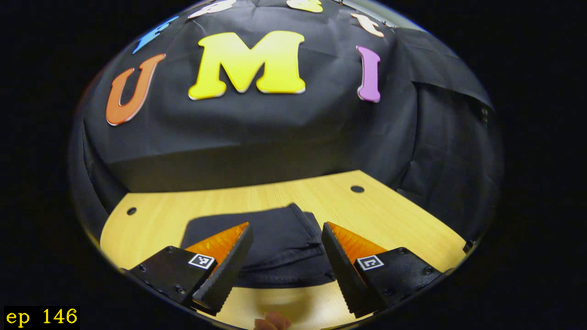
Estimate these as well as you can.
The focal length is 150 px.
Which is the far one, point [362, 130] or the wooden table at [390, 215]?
point [362, 130]

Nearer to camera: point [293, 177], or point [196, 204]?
point [196, 204]

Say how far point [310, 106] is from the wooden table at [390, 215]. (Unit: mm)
430

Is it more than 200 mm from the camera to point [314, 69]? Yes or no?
yes

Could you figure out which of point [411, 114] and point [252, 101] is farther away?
point [411, 114]

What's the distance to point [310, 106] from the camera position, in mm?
392

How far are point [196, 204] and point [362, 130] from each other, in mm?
621

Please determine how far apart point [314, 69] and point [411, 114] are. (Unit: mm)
559

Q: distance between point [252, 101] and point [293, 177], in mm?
297

